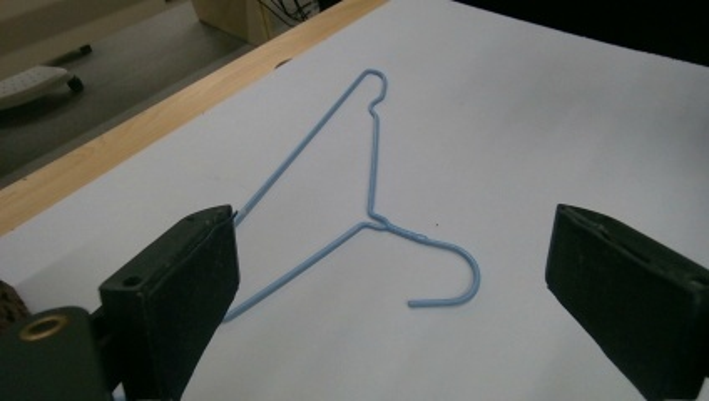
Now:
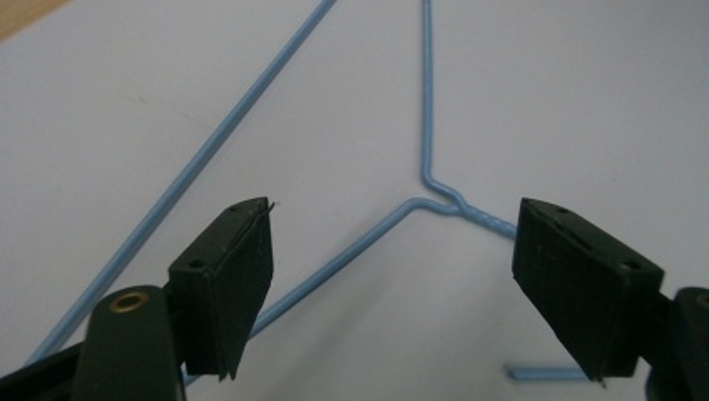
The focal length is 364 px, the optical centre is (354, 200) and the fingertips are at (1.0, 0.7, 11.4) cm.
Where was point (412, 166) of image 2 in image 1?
[363, 205]
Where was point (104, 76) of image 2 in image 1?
[195, 165]
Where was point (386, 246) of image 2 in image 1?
[345, 247]
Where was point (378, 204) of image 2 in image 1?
[342, 226]
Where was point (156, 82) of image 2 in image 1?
[224, 168]
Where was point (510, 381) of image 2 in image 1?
[408, 308]
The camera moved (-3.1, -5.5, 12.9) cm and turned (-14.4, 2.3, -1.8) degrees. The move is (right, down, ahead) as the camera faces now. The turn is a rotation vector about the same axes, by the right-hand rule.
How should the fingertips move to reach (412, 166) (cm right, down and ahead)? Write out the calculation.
In image 1: (363, 205)
Lens distortion: small
Corrected for the turn = (363, 205) rotated by (14.4, -2.3, 1.8) degrees = (350, 112)
Parallax in x = 350 - 412 = -62 px
Pixels from centre = 350 - 354 = -4 px
Depth = (focal length × move right - pixels from centre × move ahead) / parallax = (364 × (-3.1) - (-4) × 12.9) / (-62) = (-1128.4 - (-51.6)) / (-62) = -1076.8 / (-62) = 17.4 cm
Right of the camera = (x - centre x) × depth / focal length = (412 - 354) × 17.4 / 364 = 2.8 cm
Down from the camera = (y - centre y) × depth / focal length = (166 - 200) × 17.4 / 364 = -1.6 cm
From the fingertips = (right, down, depth) - fingertips = (2.8, -1.6, 17.4) - (1.0, 0.7, 11.4) = (1.8, -2.3, 6.0) cm
Between the fingers? no
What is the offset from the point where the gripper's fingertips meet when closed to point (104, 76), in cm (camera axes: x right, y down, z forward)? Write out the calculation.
In image 1: (195, 165)
Lens distortion: small
Corrected for the turn = (195, 165) rotated by (14.4, -2.3, 1.8) degrees = (170, 61)
Parallax in x = 170 - 104 = 66 px
Pixels from centre = 170 - 354 = -184 px
Depth = (focal length × move right - pixels from centre × move ahead) / parallax = (364 × (-3.1) - (-184) × 12.9) / 66 = (-1128.4 - (-2373.6)) / 66 = 1245.2 / 66 = 18.9 cm
Right of the camera ≈ -13.2 cm
Down from the camera ≈ -6.5 cm
From the fingertips = (right, down, depth) - fingertips = (-13.2, -6.5, 18.9) - (1.0, 0.7, 11.4) = (-14.2, -7.2, 7.5) cm
Between the fingers? no
